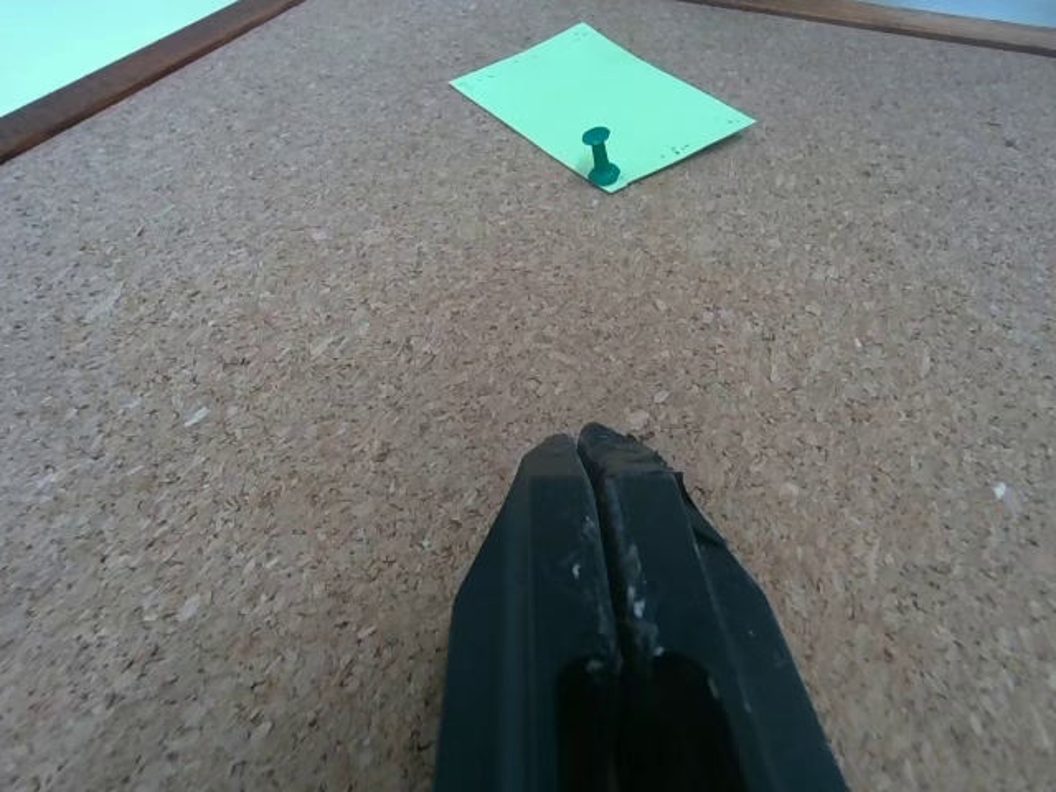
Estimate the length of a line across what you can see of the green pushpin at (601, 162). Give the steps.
Physical size ≈ 1.5 cm
Opposite edges: (597, 127), (605, 186)
Size in pixels = √((605 − 597)² + (186 − 127)²) = 60 px
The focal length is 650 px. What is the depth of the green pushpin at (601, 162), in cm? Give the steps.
Depth = focal length × physical size ÷ size in pixels = 650 × 1.5 ÷ 60 = 16.2 cm
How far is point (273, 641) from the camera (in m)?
0.089
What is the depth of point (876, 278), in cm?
13.6
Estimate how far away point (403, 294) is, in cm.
13.4
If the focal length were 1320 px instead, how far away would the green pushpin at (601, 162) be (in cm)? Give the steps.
Depth = focal length × physical size ÷ size in pixels = 1320 × 1.5 ÷ 60 = 33.0 cm
